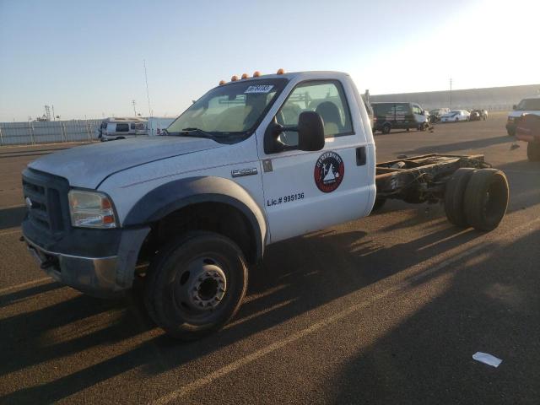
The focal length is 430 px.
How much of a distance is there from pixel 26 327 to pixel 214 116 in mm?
2570

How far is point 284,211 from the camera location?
394 centimetres

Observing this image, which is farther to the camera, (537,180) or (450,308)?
(537,180)

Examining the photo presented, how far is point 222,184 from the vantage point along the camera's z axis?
3.42 meters

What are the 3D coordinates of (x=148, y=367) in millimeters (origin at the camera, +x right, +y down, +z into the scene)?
(-862, 1174, 3074)

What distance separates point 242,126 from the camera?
12.9 feet

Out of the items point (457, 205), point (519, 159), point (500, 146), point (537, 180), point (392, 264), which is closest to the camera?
point (392, 264)

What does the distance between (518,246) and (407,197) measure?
5.24ft

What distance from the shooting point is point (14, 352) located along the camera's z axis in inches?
130

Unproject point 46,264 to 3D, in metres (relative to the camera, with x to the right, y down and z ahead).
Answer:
(-1.64, 0.46, 3.17)

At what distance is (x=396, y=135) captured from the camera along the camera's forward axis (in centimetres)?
2961

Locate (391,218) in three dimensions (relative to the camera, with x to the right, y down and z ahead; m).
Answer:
(1.96, 0.26, 6.96)

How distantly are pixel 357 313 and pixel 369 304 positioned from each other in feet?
0.72

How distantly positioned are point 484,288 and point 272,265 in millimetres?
2221

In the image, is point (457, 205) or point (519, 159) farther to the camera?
point (519, 159)

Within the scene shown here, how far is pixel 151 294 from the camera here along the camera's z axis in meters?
3.14

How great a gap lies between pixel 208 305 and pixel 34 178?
171cm

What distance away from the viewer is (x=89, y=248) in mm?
2949

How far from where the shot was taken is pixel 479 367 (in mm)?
2928

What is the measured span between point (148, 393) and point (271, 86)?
112 inches

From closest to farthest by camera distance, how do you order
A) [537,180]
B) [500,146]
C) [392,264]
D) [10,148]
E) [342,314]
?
[342,314] < [392,264] < [537,180] < [500,146] < [10,148]

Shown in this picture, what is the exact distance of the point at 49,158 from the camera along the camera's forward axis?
3736 millimetres

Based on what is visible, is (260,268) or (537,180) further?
(537,180)
